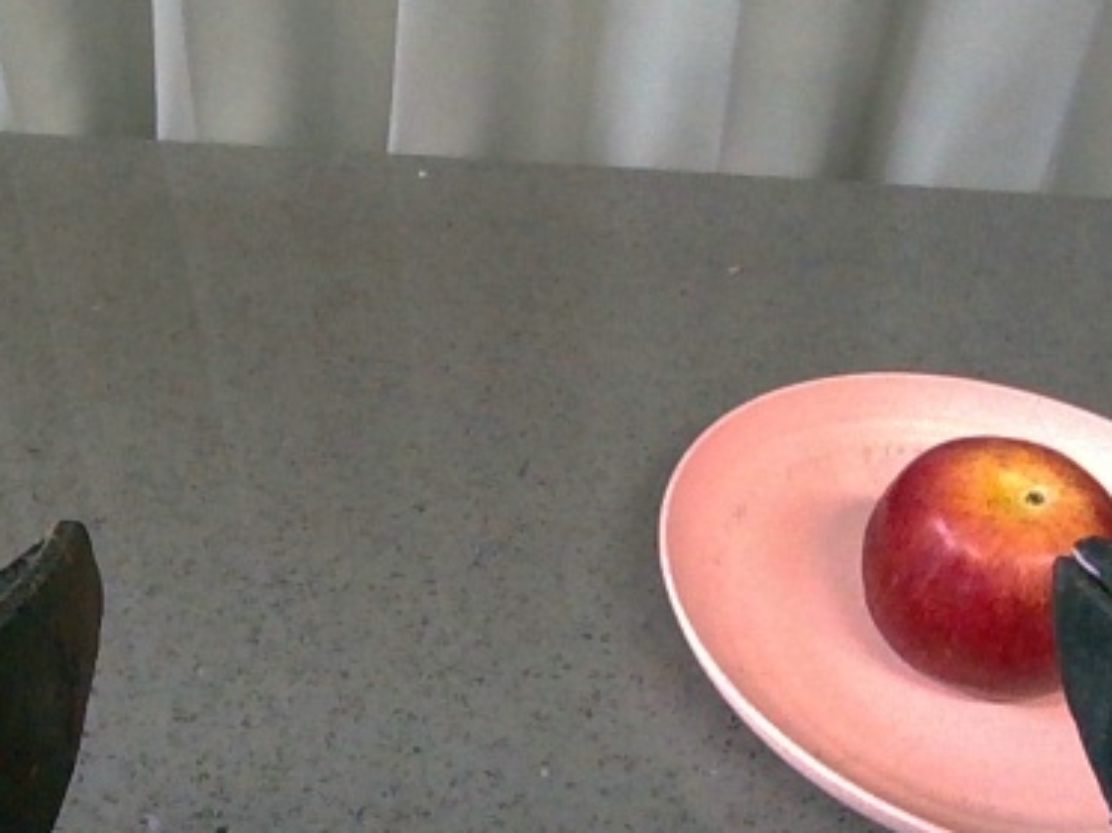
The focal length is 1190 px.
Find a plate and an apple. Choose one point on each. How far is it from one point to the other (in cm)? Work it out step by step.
Plate: pixel (816, 608), depth ≈ 41.5 cm
Apple: pixel (979, 551), depth ≈ 35.2 cm
Difference in the image plane ≈ 4.4 cm
Depth difference = 41.5 − 35.2 = 6.3 cm
Distance = √(difference in the image plane² + depth difference²) = √(4.4² + 6.3²) = 7.7 cm
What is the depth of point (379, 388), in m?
0.539
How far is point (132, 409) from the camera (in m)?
0.526
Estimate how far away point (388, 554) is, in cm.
44.4
